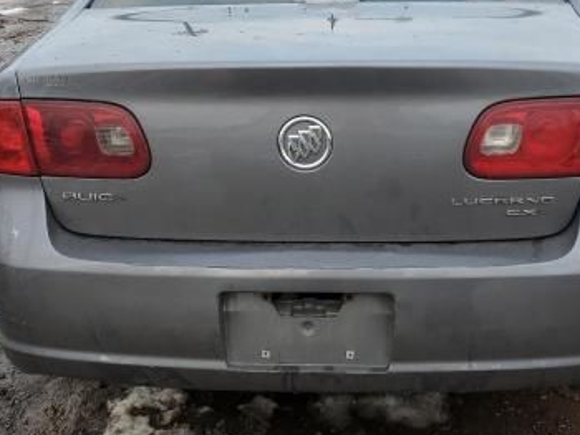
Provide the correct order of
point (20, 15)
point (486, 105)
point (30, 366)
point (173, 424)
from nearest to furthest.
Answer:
1. point (486, 105)
2. point (30, 366)
3. point (173, 424)
4. point (20, 15)

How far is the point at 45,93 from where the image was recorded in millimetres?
1867

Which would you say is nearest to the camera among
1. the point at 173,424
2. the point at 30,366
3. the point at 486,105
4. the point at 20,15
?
the point at 486,105

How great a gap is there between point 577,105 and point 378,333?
27.4 inches

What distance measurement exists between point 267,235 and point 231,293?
0.51 feet

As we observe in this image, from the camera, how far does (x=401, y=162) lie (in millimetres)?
1742

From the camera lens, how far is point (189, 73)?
1.78m

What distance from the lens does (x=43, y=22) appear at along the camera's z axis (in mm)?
12838

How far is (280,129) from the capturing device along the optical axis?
175 cm

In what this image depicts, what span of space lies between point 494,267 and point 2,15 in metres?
13.8

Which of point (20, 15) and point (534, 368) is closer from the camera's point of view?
point (534, 368)

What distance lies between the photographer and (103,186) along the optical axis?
73.5 inches

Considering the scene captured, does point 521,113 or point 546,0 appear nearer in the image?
point 521,113

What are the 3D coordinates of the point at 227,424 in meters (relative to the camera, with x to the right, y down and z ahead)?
(-0.19, 0.65, 2.51)

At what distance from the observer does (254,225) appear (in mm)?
1821

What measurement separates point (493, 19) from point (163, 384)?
1.29 meters

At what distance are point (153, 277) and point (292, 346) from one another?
360 mm

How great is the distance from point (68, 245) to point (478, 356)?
100cm

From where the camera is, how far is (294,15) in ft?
7.03

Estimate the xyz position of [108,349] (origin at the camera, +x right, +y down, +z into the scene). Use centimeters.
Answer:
(-44, 32, 194)

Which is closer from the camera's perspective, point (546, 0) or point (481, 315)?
point (481, 315)

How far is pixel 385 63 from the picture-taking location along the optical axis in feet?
5.67

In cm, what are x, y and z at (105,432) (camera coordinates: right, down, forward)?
(-57, 66, 251)
